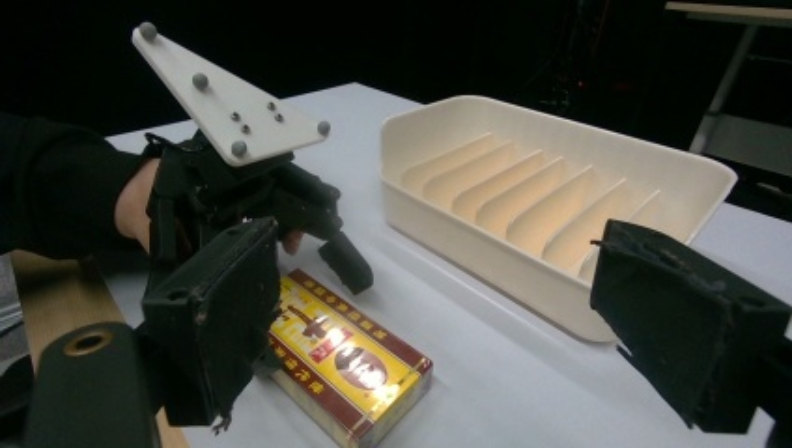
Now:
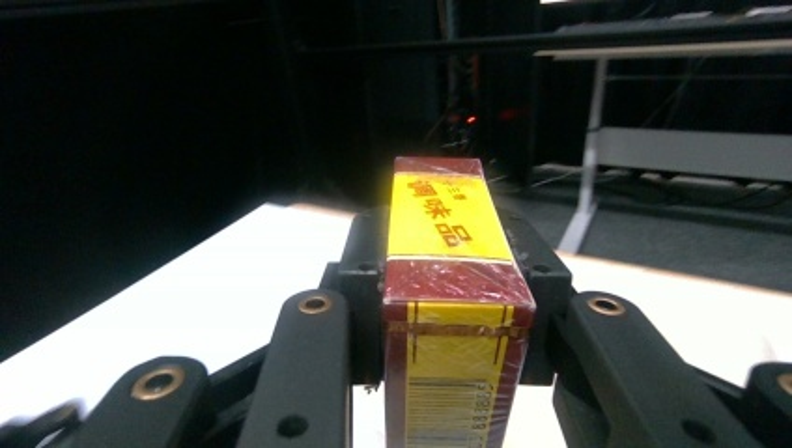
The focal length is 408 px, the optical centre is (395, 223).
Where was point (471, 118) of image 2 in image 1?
[579, 83]
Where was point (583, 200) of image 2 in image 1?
hidden
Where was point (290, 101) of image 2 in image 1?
[402, 21]
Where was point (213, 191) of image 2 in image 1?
[315, 89]
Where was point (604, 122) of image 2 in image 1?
[727, 108]
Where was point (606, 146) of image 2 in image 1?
[721, 135]
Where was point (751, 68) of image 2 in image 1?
out of view
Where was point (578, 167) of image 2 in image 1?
hidden
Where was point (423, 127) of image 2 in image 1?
[525, 76]
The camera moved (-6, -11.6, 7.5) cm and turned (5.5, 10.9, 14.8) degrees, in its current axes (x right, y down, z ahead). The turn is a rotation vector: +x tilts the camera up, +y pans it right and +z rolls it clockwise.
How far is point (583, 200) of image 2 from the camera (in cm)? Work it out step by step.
In image 1: hidden, so can't triangulate
Depth ≈ 173.1 cm
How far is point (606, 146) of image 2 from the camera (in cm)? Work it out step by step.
In image 1: (721, 135)
Lens distortion: small
Without the rotation = (721, 135) rotated by (-5.5, -10.9, -14.8) degrees = (582, 122)
Shift in x = 582 − 606 = -24 px
Pixels from centre = 582 − 395 = 187 px
Depth = (focal length × move right − pixels from centre × move ahead) / shift = (408 × (-6) − 187 × 7.5) / (-24) = (-2448 − 1402.5) / (-24) = -3850.5 / (-24) = 160.4 cm
